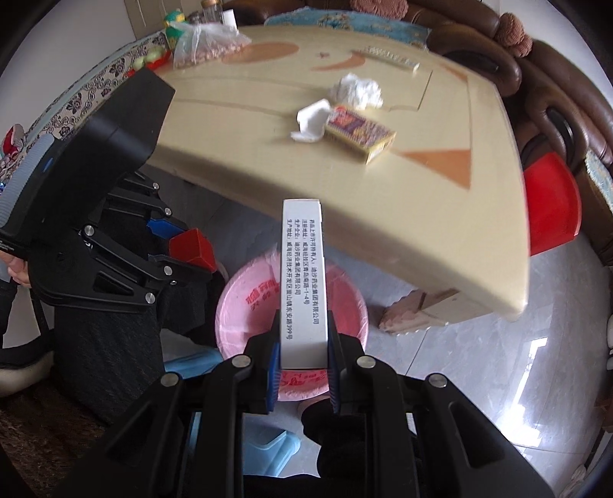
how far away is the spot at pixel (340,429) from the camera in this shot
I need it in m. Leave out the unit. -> 0.348
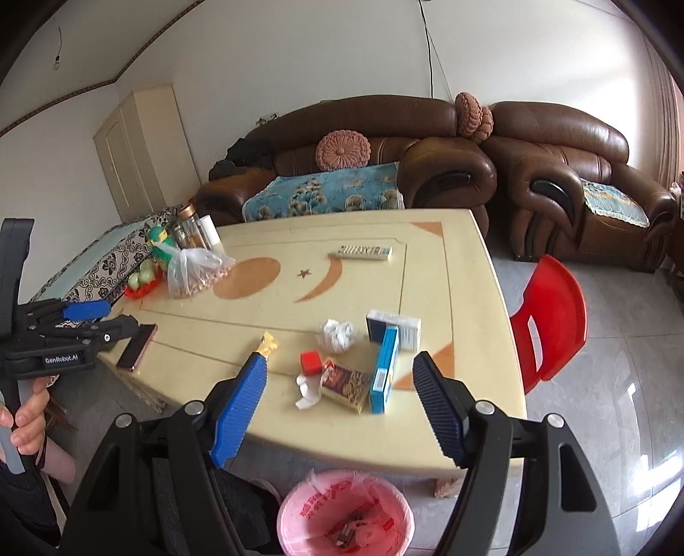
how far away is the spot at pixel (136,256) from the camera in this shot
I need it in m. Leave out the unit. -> 1.559
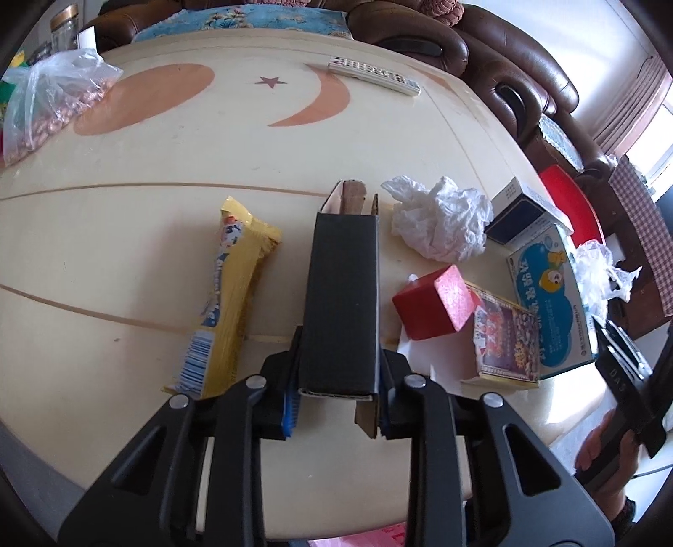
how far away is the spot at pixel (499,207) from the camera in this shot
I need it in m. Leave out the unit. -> 0.178
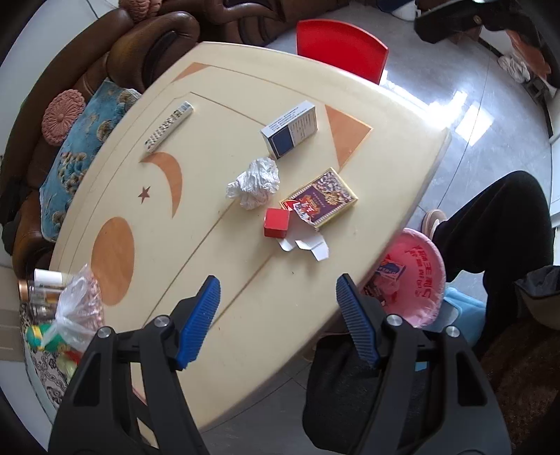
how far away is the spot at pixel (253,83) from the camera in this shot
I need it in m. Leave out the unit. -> 0.394
